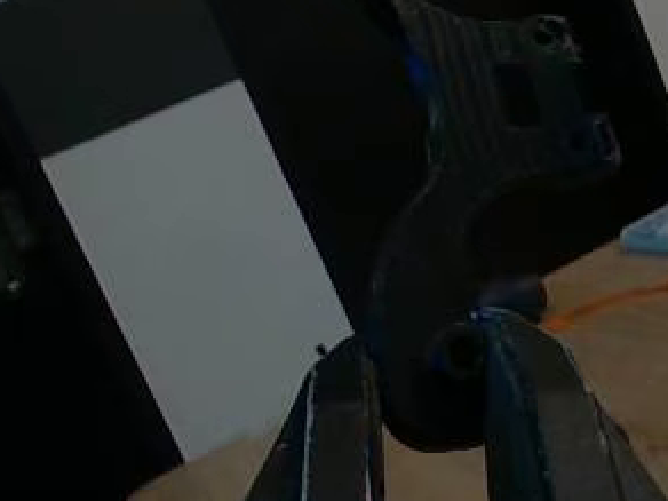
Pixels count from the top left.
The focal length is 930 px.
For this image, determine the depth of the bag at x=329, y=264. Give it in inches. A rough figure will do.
no bag in view
Checking: how far is the point at x=575, y=145 from my camera right now? Give it in inches. A rough figure will do.
5
